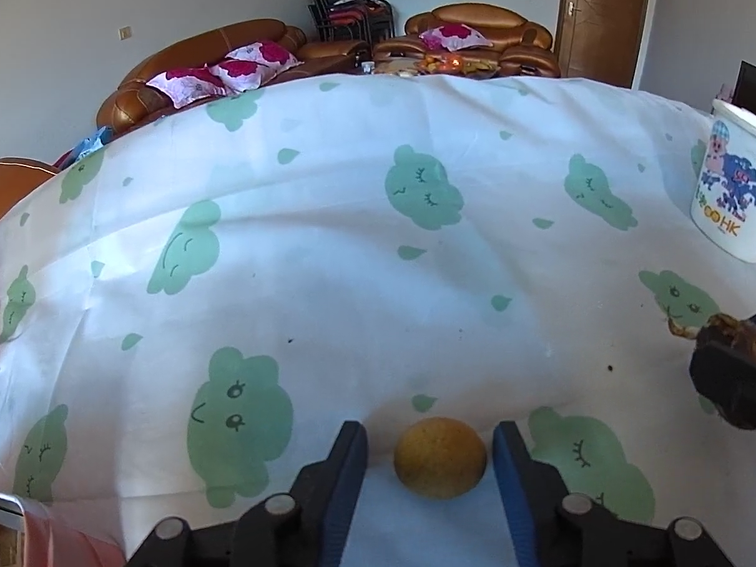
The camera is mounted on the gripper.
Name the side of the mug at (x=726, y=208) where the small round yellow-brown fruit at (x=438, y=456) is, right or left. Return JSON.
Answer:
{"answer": "left"}
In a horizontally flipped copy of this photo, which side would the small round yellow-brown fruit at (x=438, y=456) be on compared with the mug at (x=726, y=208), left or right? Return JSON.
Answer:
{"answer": "right"}
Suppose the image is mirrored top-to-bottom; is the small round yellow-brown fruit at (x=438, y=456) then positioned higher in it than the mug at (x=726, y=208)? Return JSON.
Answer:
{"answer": "yes"}
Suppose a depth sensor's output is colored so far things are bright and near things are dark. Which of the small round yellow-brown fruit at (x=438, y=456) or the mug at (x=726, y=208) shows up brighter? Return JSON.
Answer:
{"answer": "the mug"}
